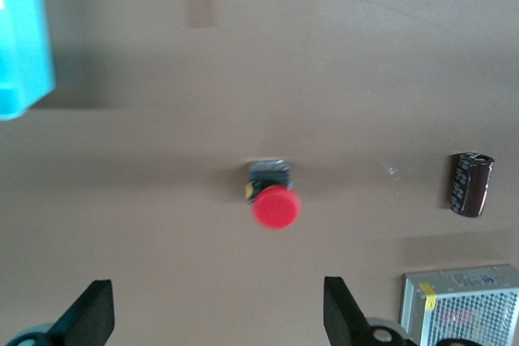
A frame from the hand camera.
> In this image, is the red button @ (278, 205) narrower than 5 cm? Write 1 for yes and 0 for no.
1
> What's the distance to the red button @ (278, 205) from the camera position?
29.0 cm
